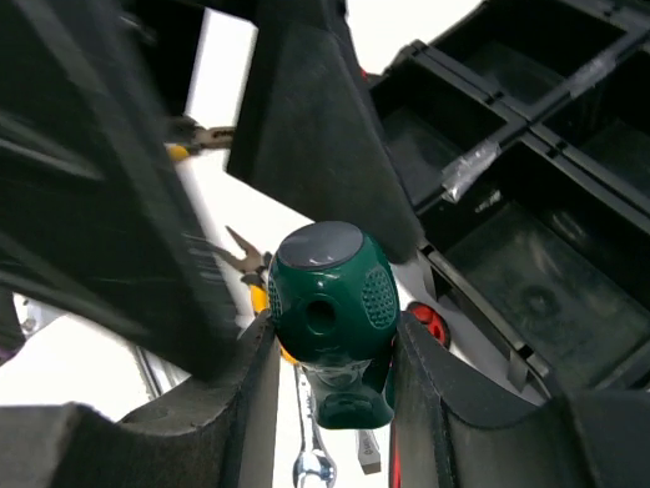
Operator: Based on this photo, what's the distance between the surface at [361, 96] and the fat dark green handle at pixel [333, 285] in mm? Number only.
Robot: 60
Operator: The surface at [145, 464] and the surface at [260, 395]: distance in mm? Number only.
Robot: 52
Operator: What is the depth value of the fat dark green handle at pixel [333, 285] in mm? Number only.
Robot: 122
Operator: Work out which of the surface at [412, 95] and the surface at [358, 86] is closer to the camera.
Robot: surface at [358, 86]
